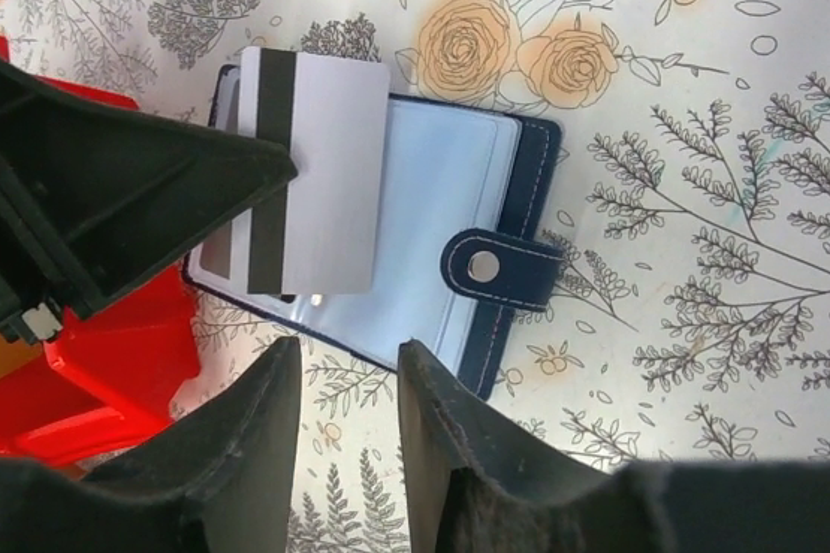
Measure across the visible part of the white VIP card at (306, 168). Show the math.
Physical span ≈ 8.6 cm
Edge pixels: (296, 295), (316, 55)
Span in the image = sqrt((316 - 296)^2 + (295 - 55)^2) = 241 px
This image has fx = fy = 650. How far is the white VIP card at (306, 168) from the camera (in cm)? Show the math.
Depth = focal length * physical span / span in the image = 650 * 8.6 / 241 = 23.2 cm
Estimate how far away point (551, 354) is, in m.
0.22
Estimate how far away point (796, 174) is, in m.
0.18
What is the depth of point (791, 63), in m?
0.18
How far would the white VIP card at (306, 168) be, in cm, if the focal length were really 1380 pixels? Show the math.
Depth = focal length * physical span / span in the image = 1380 * 8.6 / 241 = 49.2 cm
